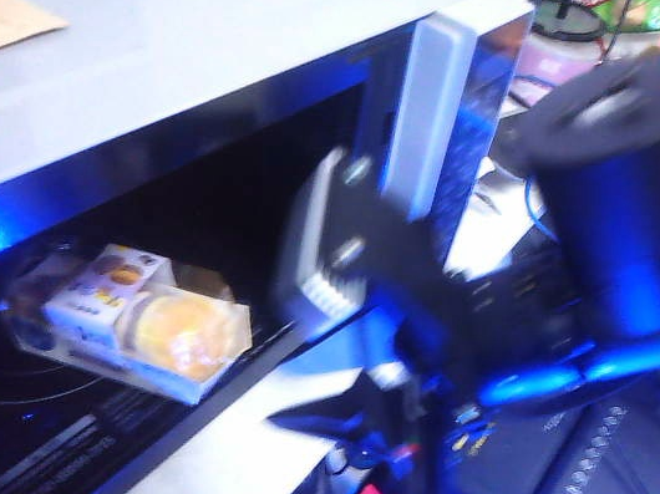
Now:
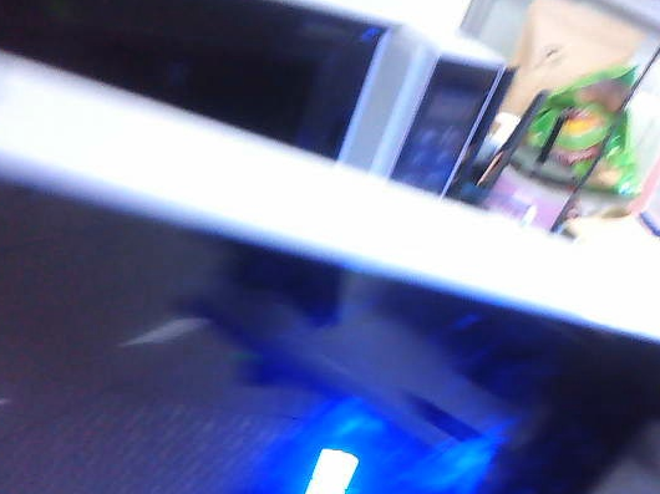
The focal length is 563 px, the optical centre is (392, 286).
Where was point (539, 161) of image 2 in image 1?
[560, 16]
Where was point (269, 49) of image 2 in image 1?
[325, 95]
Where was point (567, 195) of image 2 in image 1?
[596, 50]
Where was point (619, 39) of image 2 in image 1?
out of view
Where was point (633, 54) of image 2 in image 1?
out of view
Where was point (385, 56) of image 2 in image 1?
[421, 46]
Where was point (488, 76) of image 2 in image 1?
[521, 25]
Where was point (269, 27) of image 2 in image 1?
[323, 80]
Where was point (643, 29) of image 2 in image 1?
out of view
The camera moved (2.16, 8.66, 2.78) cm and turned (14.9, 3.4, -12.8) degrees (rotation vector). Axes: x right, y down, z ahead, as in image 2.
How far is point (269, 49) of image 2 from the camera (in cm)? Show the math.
Same point in image 1: (325, 95)
Lens distortion: small
Corrected for the turn = (325, 95) rotated by (-14.9, -3.4, 12.8) degrees = (322, 233)
Shift in y = 233 - 49 = 184 px
Pixels from centre = 233 - 286 = -53 px
Depth = (focal length × move down - pixels from centre × move ahead) / shift = (563 × 8.66 - (-53) × 2.78) / 184 = (4875.58 - (-147.34)) / 184 = 5022.92 / 184 = 27.3 cm
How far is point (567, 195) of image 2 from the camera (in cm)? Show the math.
Same point in image 1: (596, 50)
Lens distortion: small
Corrected for the turn = (596, 50) rotated by (-14.9, -3.4, 12.8) degrees = (576, 253)
Shift in y = 253 - 195 = 58 px
Pixels from centre = 253 - 286 = -33 px
Depth = (focal length × move down - pixels from centre × move ahead) / shift = (563 × 8.66 - (-33) × 2.78) / 58 = (4875.58 - (-91.74)) / 58 = 4967.32 / 58 = 85.6 cm
